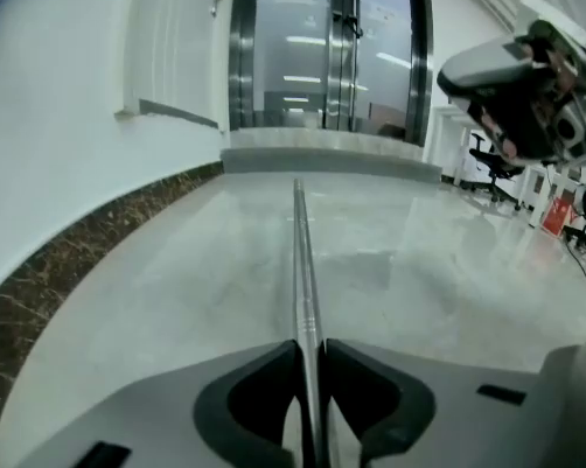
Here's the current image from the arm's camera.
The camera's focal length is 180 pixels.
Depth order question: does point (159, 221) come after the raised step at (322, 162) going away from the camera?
No.
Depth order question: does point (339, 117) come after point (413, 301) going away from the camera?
Yes.
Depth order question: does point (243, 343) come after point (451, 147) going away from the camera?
No.
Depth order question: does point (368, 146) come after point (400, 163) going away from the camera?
Yes.
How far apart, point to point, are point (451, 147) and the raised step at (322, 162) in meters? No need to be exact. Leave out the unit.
1.7
